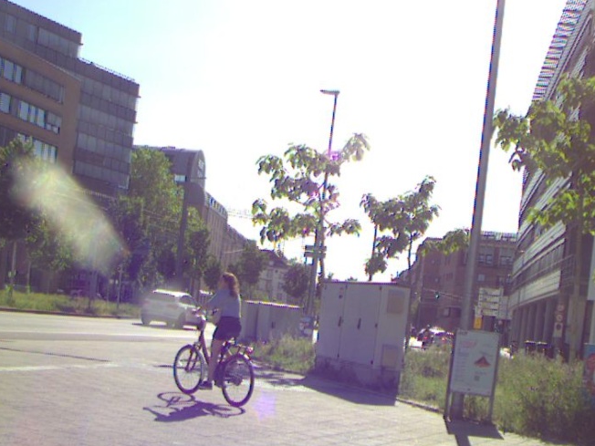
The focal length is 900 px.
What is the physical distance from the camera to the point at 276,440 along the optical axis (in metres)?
9.02

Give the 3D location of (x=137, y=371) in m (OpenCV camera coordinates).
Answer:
(-2.73, 2.44, 15.07)

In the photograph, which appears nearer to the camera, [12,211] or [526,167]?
[526,167]

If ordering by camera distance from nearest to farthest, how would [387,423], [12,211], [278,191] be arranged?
[387,423] < [278,191] < [12,211]

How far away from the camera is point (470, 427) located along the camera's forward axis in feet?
39.6

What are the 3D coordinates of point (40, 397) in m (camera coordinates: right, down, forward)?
(-3.07, 2.00, 10.50)

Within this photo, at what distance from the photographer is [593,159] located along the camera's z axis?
14.5 m

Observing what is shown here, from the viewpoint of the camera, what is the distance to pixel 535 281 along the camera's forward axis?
69035mm

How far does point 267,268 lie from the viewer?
69.6 meters

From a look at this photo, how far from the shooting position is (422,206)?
107 feet

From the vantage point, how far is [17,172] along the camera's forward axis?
36.0m

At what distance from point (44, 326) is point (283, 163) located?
10224mm

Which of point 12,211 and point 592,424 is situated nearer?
point 592,424

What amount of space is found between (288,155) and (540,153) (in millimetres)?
9400

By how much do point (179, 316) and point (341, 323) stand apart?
23.4m

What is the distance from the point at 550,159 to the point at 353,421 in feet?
20.1

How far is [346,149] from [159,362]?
352 inches

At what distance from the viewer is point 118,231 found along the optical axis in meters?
46.2

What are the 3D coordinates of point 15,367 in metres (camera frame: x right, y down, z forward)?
(-4.37, 2.14, 13.63)

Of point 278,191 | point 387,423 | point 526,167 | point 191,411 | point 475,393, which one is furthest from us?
point 278,191

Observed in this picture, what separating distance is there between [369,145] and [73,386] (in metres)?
14.1

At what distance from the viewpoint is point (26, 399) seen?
1009cm
